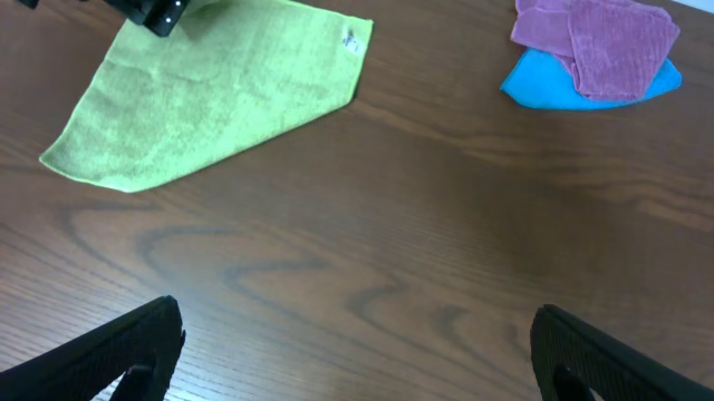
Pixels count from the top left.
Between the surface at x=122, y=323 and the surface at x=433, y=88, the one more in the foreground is the surface at x=122, y=323.
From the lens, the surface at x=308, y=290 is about 38.7 centimetres away.
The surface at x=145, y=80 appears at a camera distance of 43.5 centimetres.
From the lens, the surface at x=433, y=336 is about 38.3 centimetres away.
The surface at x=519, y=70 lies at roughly 46.3 centimetres from the camera.
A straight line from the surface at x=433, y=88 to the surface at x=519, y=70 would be 11.3 centimetres long.
